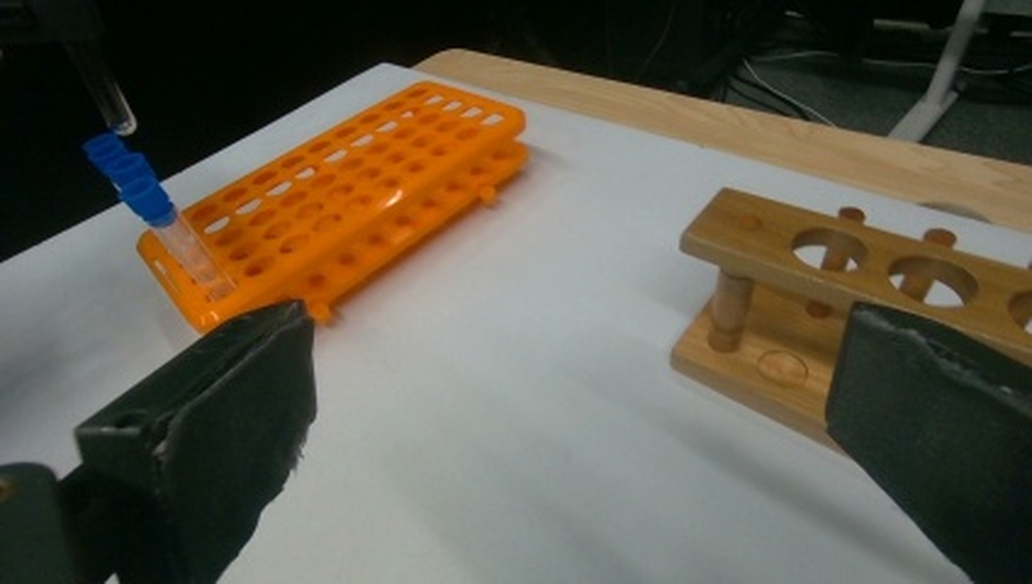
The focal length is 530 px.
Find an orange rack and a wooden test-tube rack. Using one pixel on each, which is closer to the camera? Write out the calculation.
Orange rack: at (312, 222), depth ≈ 31.1 cm
Wooden test-tube rack: at (758, 346), depth ≈ 23.8 cm
Compare the depths: 23.8 < 31.1
Closer to the camera: wooden test-tube rack
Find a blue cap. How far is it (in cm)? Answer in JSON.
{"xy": [142, 193], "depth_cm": 23.1}
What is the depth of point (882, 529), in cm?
19.2
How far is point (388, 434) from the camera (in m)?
0.257
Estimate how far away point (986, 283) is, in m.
0.156
